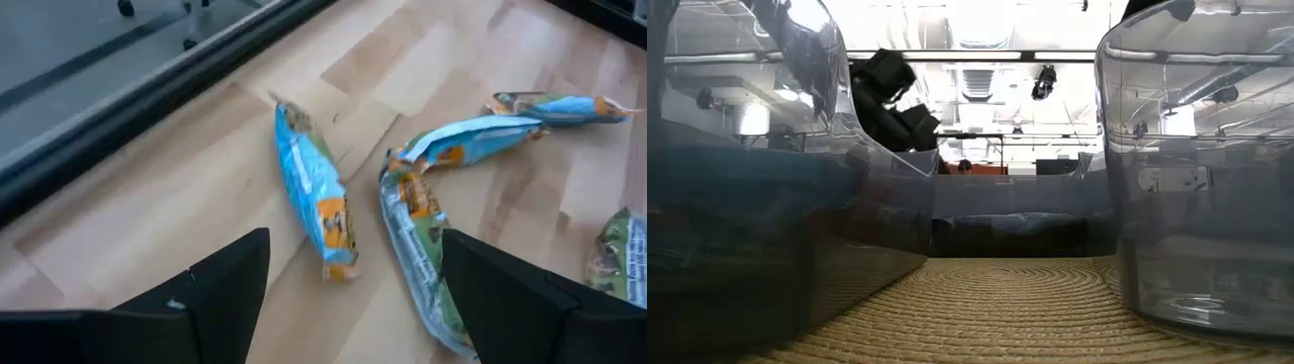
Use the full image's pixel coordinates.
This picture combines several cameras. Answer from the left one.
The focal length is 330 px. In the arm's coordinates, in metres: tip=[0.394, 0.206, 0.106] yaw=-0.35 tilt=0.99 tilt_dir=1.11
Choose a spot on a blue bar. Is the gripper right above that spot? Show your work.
Blue bar: at (316, 192)
Where the gripper would land: (318, 315)
Offset right in the image ≈ -0.007 m
Offset up in the image ≈ 0.061 m
Image right, in the arm's axes = (cos(yaw), sin(yaw)) = (cos(-0.35), sin(-0.35)) = (0.939, -0.343)
Image up, in the arm's axes = (-sin(yaw), cos(yaw)) = (0.343, 0.939)
Move = offset right × image right + offset up × image up = -0.007 × (0.939, -0.343) + 0.061 × (0.343, 0.939) = (0.014, 0.060) m
Target = tip + move = (0.394, 0.206) + (0.014, 0.060) = (0.408, 0.266) m
Distance to move = √(0.014² + 0.060²) = 0.062 m
Lined up (within 0.02 m)? 0.062 ≥ 0.02, so no
